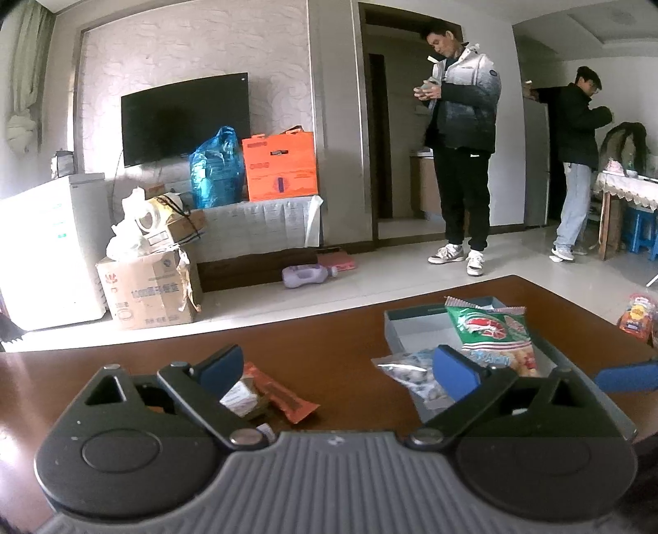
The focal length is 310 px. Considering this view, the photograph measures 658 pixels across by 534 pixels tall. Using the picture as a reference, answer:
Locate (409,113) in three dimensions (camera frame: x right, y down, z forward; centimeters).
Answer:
(102.3, -213.8, 366.9)

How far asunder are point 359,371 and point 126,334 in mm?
1558

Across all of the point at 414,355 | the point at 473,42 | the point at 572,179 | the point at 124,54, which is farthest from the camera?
the point at 473,42

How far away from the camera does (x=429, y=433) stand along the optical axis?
0.197 ft

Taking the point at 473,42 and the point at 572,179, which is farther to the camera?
the point at 473,42

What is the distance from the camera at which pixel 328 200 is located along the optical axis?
231.5 centimetres

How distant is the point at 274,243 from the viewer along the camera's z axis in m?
1.881

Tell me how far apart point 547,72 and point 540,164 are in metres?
1.956

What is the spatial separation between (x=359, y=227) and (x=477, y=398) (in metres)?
2.423

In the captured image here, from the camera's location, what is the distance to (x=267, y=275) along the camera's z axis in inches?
76.46

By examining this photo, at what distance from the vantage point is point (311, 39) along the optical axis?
1.872 meters

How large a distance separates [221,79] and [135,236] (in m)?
1.275

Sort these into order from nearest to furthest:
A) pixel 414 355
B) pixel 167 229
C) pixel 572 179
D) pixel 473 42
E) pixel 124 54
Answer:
1. pixel 414 355
2. pixel 167 229
3. pixel 124 54
4. pixel 572 179
5. pixel 473 42

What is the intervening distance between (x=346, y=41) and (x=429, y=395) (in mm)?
2591

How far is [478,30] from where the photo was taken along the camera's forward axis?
87.61 inches

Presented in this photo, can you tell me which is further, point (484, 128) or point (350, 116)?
point (350, 116)

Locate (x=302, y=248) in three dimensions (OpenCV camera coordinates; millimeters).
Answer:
(-199, -147, 1949)

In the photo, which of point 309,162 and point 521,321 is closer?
point 521,321

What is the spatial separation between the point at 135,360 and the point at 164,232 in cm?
112.8

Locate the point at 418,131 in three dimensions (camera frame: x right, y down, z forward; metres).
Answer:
(1.166, -1.922, 3.779)

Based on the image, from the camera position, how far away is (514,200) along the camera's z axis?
2978 millimetres

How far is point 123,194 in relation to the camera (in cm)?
185.9

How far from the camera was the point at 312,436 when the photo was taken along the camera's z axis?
60 millimetres
